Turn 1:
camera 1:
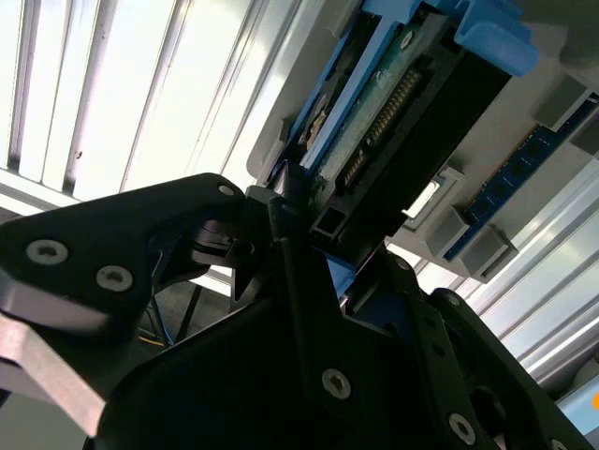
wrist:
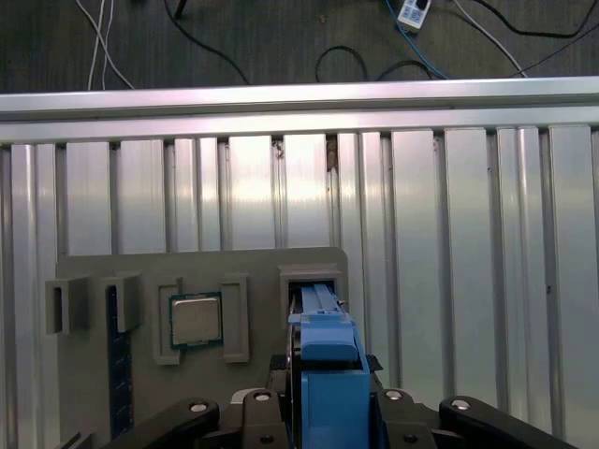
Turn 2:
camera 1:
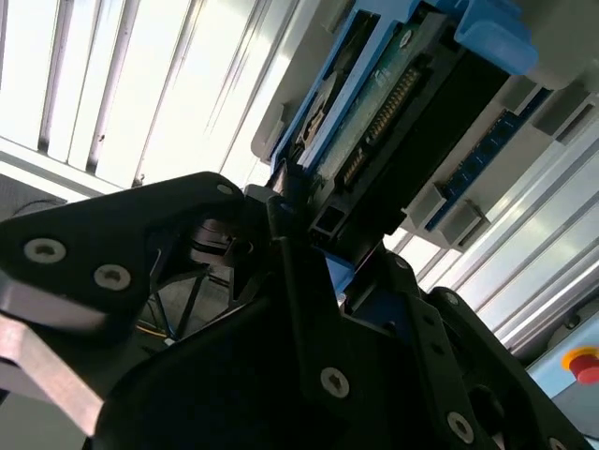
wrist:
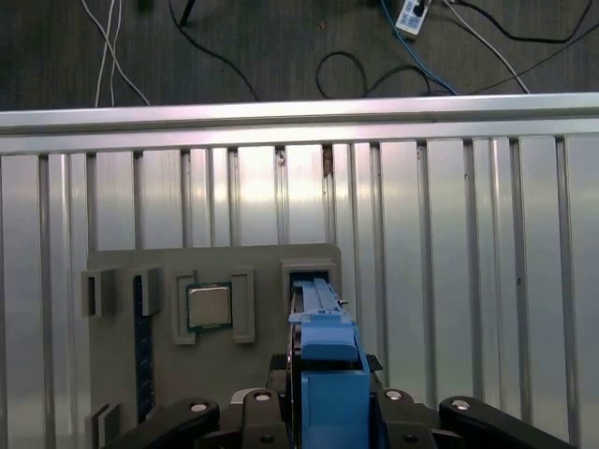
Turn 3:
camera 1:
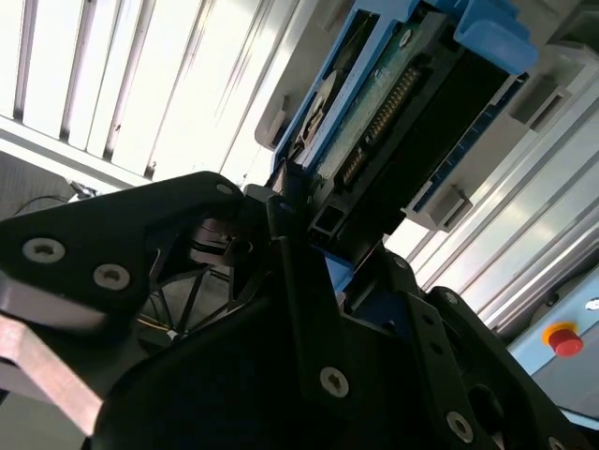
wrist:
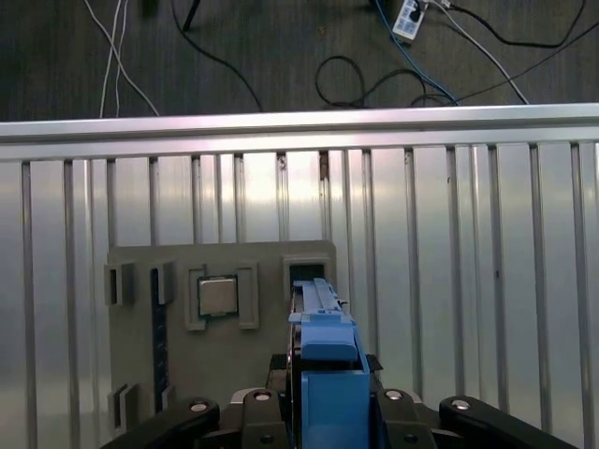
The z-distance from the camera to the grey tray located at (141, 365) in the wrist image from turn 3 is 33.4 cm.
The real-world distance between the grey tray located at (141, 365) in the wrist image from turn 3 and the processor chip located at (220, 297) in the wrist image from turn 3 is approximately 9.7 cm.
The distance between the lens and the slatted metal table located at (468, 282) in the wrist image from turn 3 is 34.8 cm.
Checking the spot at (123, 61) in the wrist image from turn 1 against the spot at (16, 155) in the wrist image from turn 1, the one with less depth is the spot at (16, 155) in the wrist image from turn 1.
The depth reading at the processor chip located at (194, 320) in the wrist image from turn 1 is 25.3 cm.
